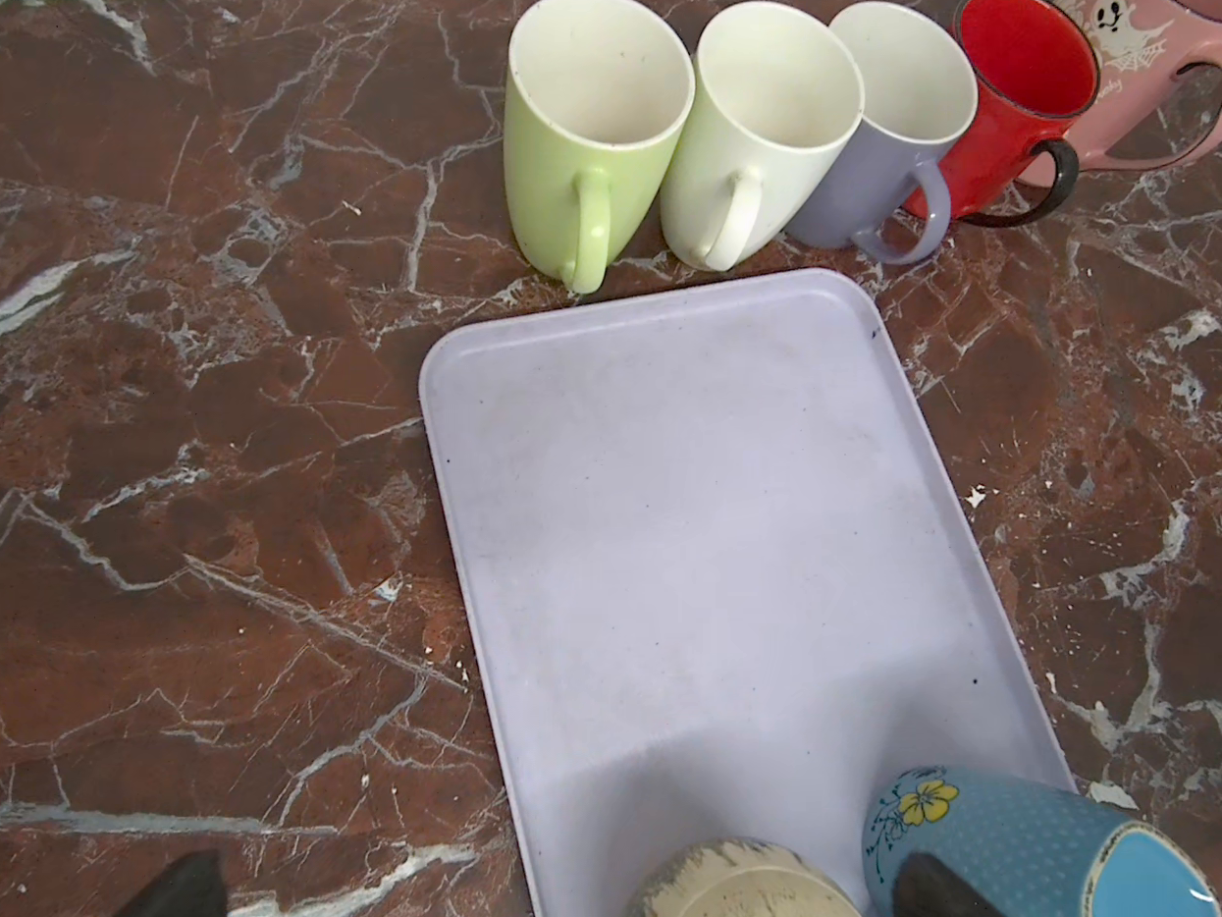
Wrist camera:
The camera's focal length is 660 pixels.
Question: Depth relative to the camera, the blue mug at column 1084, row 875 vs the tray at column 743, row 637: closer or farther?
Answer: closer

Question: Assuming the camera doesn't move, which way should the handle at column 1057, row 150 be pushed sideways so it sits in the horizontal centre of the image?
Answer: left

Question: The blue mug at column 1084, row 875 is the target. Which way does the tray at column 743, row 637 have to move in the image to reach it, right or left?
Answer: right

